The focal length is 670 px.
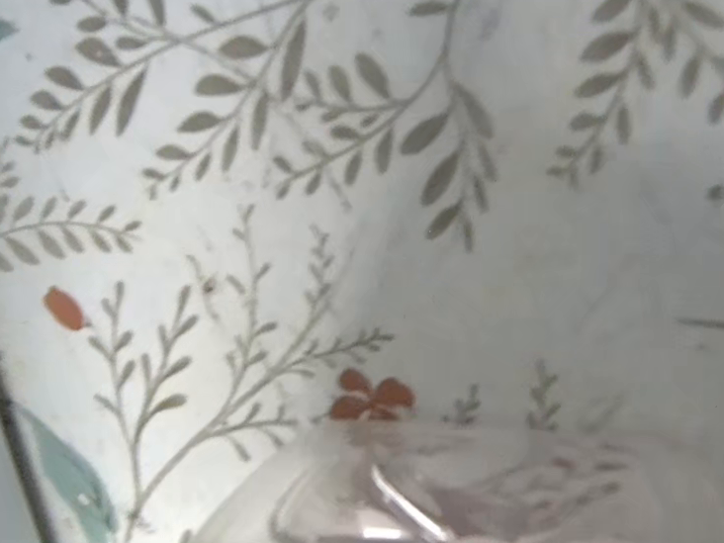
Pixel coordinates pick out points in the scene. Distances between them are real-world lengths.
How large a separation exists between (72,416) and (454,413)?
0.257 feet

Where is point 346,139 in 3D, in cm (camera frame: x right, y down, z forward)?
(-0.2, -1.9, 10.4)

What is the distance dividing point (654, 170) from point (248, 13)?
0.066 m

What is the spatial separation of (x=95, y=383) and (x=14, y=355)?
2.0 centimetres

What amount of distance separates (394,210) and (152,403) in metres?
0.060

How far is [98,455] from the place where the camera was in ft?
0.458

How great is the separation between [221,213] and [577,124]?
0.199ft

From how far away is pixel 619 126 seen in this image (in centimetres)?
8.5

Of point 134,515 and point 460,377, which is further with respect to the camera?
point 134,515

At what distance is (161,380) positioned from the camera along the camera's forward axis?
0.129 meters

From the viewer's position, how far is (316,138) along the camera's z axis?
4.19 inches

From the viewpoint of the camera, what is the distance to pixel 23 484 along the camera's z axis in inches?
5.87

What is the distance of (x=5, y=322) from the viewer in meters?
0.144

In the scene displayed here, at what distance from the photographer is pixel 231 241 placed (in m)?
0.117

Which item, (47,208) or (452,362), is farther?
(47,208)

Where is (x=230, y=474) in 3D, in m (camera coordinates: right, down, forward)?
(-0.022, 0.034, 0.126)

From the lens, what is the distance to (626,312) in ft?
0.290

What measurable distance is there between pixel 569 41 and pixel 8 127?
0.338 feet

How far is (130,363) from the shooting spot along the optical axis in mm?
132

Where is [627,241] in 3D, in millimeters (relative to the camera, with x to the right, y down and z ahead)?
(37, -4, 87)
